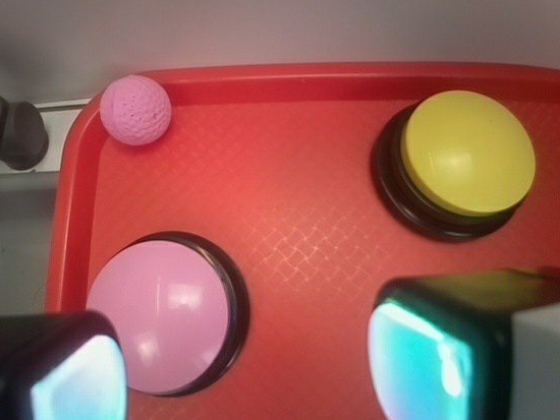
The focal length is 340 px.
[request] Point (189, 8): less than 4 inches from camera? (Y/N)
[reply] N
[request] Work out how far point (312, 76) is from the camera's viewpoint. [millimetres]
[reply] Close to 205 millimetres.
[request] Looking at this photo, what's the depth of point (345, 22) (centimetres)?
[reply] Estimated at 18.4 centimetres.
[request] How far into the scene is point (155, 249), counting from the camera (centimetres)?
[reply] 16.0 centimetres from the camera.
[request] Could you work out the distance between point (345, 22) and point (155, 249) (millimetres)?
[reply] 158 millimetres
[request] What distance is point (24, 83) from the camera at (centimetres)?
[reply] It's 20.7 centimetres away.
